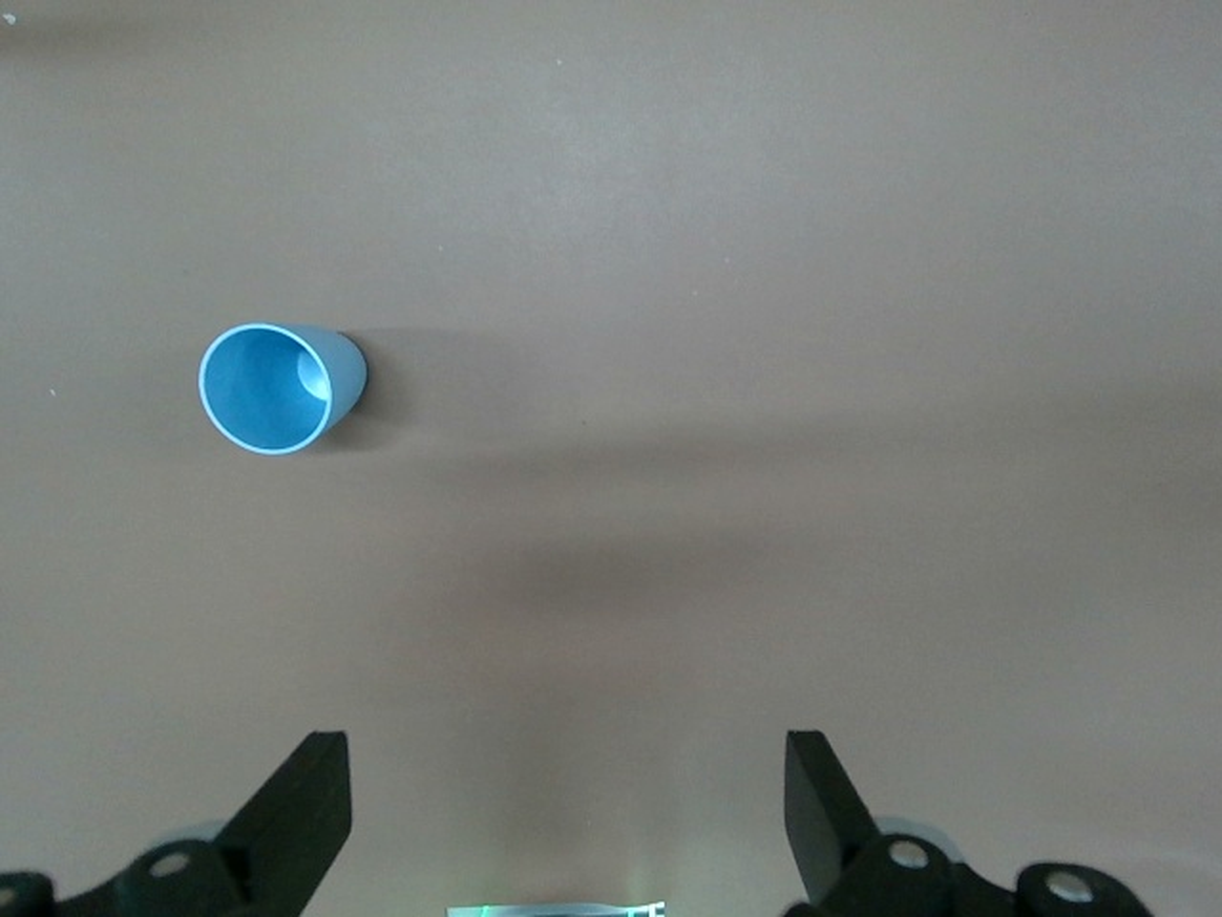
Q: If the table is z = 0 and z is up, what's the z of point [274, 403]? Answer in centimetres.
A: Its height is 4.4 cm.
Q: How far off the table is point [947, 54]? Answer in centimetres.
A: Its height is 0.0 cm.
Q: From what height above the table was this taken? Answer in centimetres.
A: It's 54.2 cm up.
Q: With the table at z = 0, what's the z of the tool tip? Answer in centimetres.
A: The drop is 40.1 cm.
